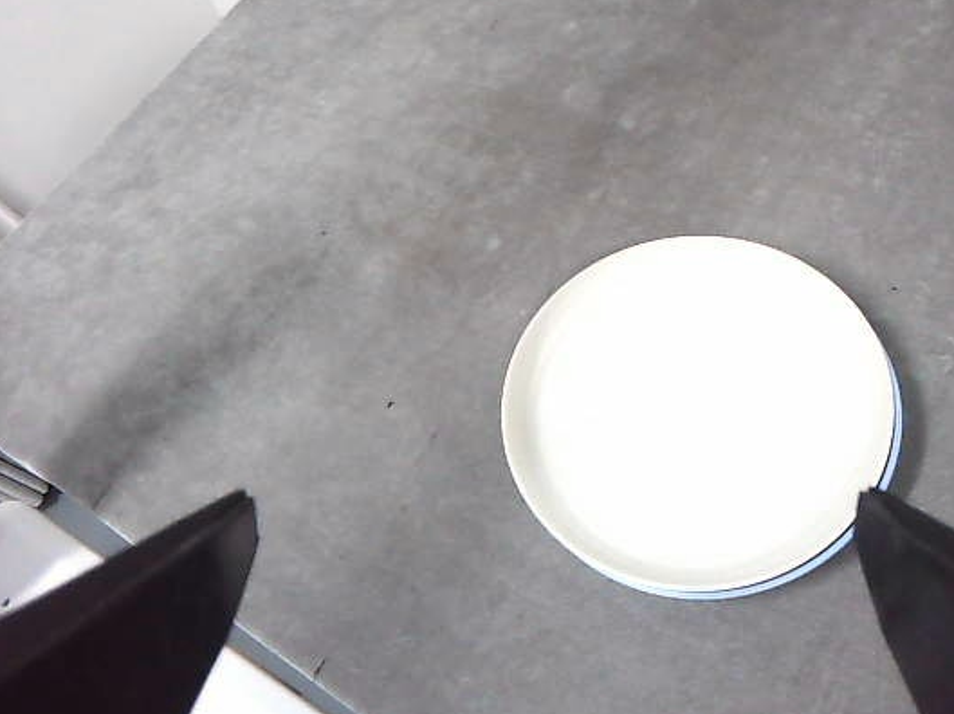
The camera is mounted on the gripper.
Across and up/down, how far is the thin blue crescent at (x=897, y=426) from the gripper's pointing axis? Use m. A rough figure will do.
0.17 meters to the right, 0.12 meters down
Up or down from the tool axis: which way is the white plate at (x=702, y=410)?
Down
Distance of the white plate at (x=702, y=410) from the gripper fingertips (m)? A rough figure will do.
Around 0.34 meters
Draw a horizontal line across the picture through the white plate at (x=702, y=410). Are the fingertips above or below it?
Below
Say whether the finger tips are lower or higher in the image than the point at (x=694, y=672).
Higher
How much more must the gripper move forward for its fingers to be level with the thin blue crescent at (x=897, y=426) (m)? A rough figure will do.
Around 0.25 meters
